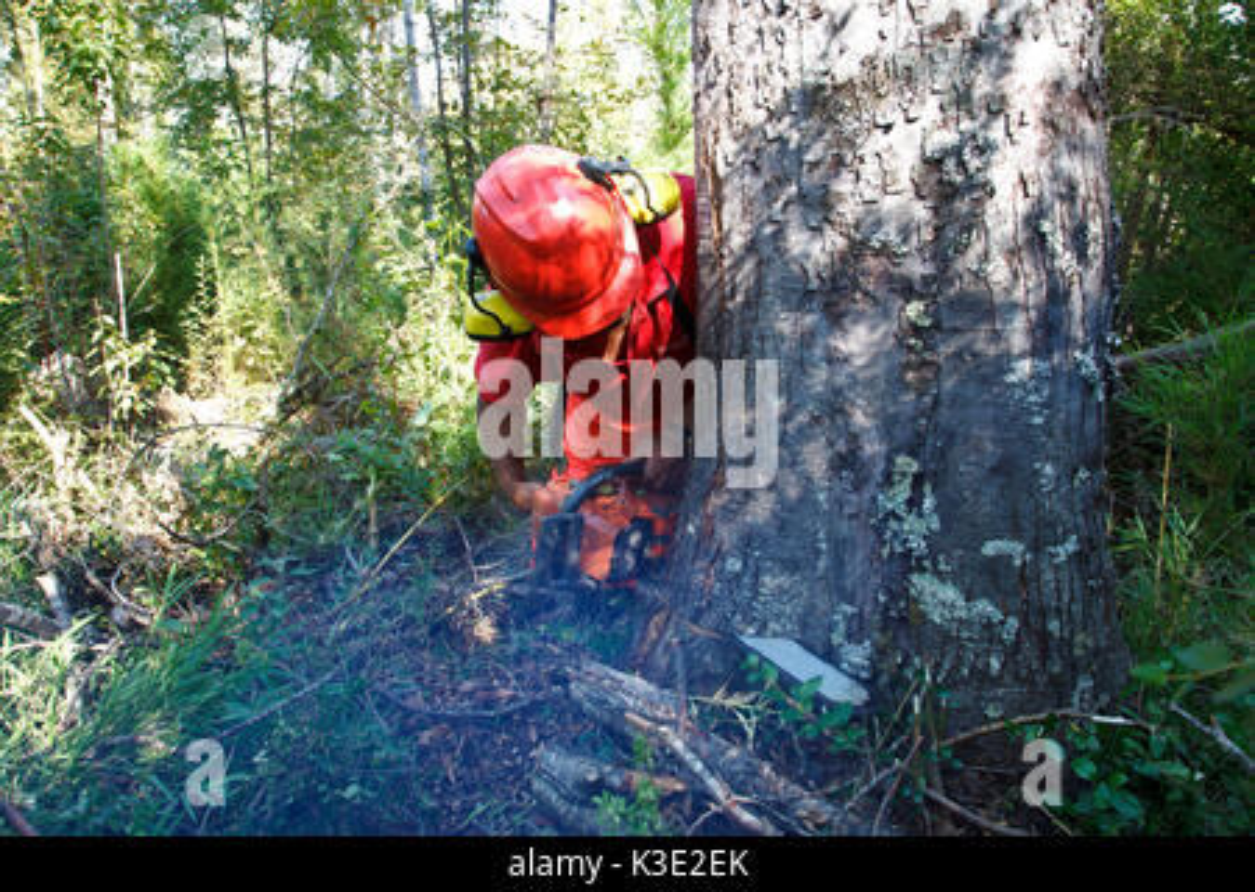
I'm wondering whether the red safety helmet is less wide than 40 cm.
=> Yes
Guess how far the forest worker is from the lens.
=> About 125.1 cm
